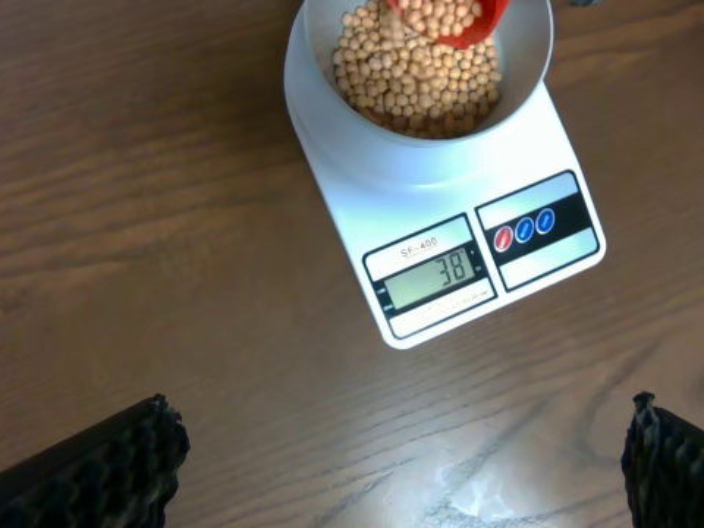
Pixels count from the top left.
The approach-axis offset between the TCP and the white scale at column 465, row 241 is 7.6 inches.
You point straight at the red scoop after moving 1.3 inches right and 2.9 inches up.
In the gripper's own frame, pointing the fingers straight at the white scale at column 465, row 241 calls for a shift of 1.3 inches right and 1.6 inches down.
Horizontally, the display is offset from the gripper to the right.
